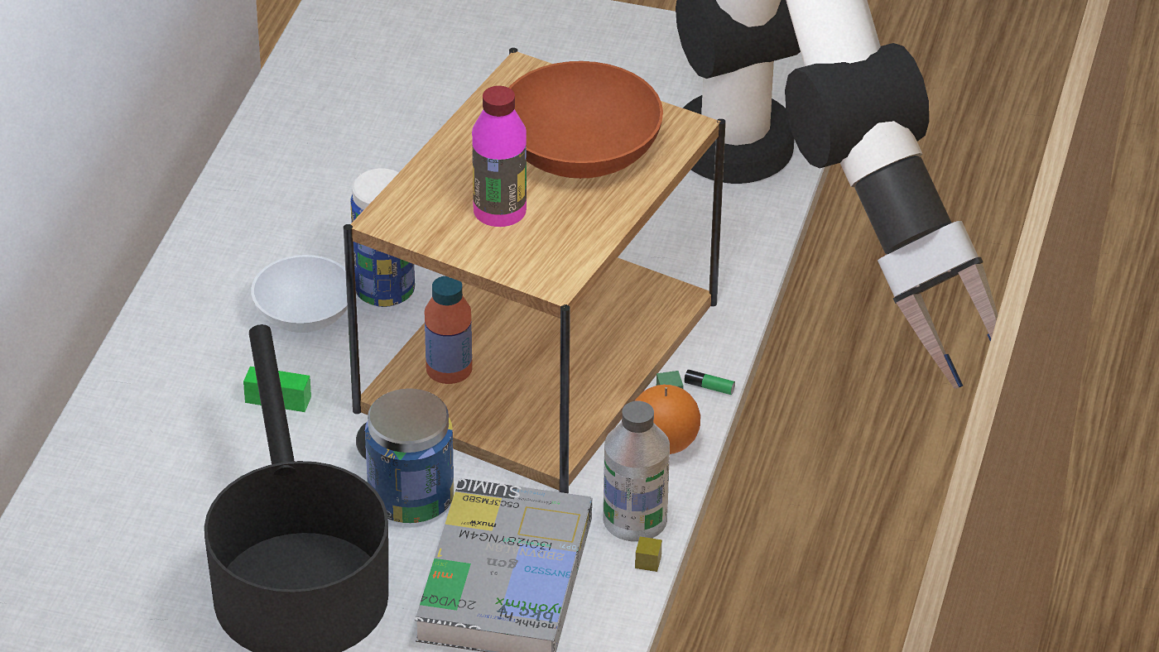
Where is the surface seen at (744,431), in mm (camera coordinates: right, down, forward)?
(225, 144, 4545)

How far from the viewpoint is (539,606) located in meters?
3.100

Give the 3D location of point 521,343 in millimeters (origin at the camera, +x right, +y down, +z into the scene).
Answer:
(-58, 18, 3390)

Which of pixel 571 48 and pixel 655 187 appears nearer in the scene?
pixel 655 187

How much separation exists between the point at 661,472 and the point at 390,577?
0.905 feet

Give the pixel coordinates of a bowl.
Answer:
(301, 293)

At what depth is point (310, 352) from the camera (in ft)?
11.158

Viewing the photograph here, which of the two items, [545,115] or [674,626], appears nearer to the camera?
[545,115]

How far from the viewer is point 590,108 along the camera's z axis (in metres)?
3.297

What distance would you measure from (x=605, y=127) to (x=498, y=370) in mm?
273

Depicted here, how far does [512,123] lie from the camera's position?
10.212ft

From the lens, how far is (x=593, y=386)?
3.343 meters

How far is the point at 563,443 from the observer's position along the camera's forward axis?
320.3 centimetres

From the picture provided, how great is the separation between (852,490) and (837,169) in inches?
26.72

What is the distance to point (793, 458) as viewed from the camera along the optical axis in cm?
450.6

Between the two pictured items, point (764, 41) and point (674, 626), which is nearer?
point (764, 41)

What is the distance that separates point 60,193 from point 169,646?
617mm

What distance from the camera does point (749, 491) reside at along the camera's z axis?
4.458 metres
